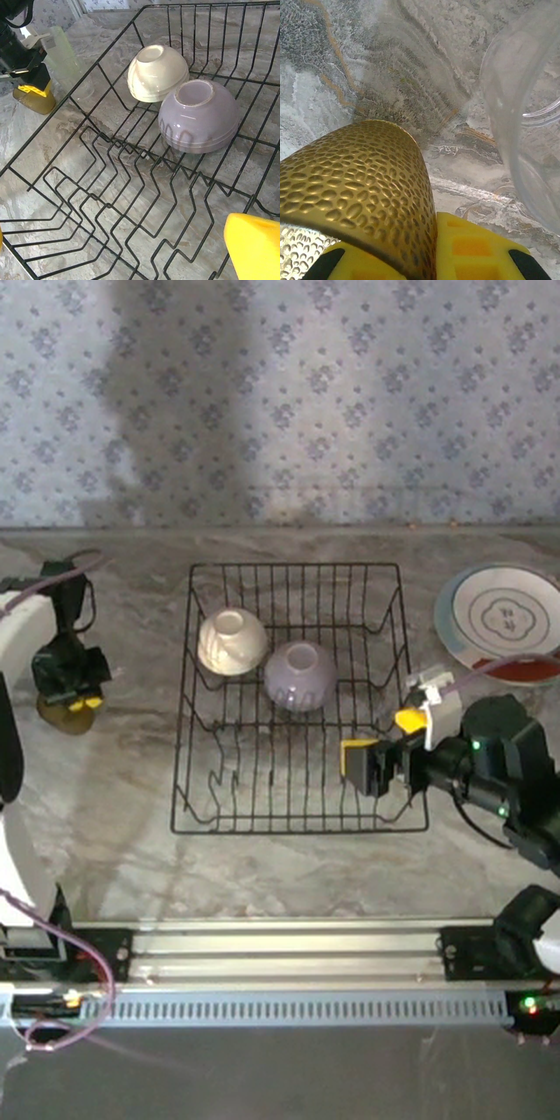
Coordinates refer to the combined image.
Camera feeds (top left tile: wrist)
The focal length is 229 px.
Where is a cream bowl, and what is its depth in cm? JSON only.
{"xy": [156, 73], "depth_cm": 37.7}
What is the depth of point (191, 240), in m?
0.288
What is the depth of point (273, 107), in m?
0.349
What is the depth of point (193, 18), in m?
0.557
